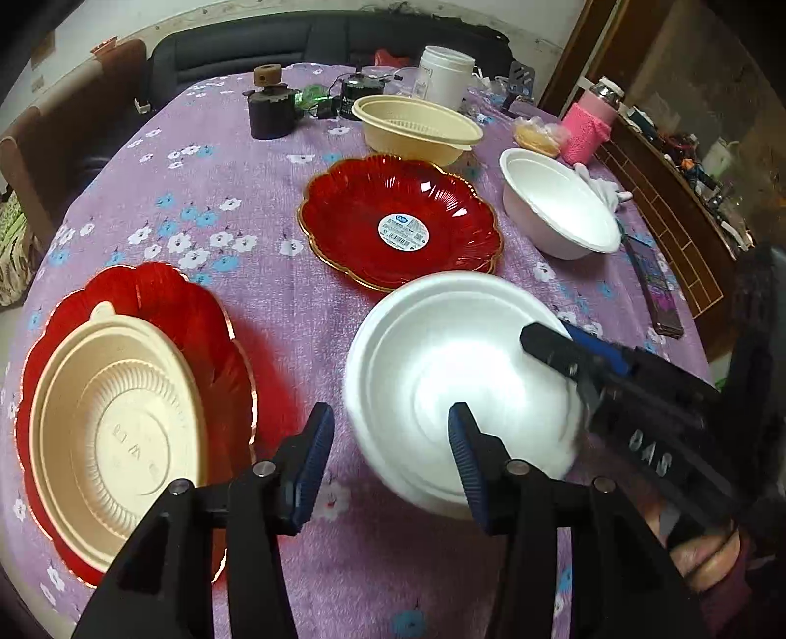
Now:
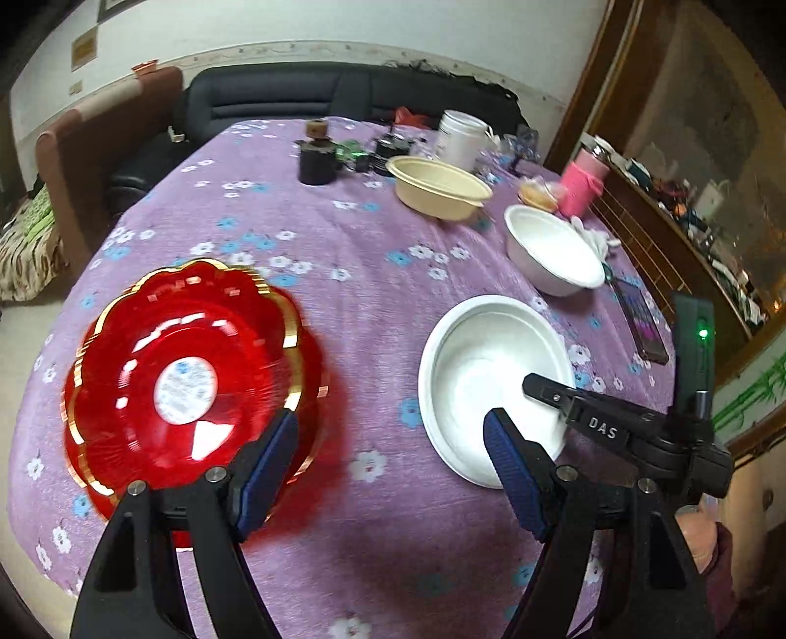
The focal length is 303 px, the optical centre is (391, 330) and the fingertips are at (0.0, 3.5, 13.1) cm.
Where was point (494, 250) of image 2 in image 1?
[488, 204]
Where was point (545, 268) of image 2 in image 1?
[549, 224]
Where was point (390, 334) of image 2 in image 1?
[352, 322]
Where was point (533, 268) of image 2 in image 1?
[535, 225]
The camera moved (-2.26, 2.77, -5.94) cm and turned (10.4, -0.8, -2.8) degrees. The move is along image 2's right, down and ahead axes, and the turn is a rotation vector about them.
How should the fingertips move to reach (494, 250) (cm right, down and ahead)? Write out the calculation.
Same point in image 1: (488, 204)
Lens distortion: too large to triangulate
Depth: about 33.2 cm
Right of the camera: about 12.1 cm
Down from the camera: about -9.4 cm
From the fingertips = (right, down, depth) - fingertips = (12.1, -9.4, 33.2) - (0.0, 3.5, 13.1) = (12.1, -12.9, 20.1) cm
Would closing now pinch that exact spot? no
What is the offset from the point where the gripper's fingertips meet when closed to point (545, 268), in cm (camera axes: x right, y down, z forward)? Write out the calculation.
Same point in image 1: (549, 224)
Lens distortion: too large to triangulate
Depth: about 28.4 cm
Right of the camera: about 16.2 cm
Down from the camera: about -6.6 cm
From the fingertips = (right, down, depth) - fingertips = (16.2, -6.6, 28.4) - (0.0, 3.5, 13.1) = (16.2, -10.1, 15.3) cm
Would closing now pinch that exact spot? no
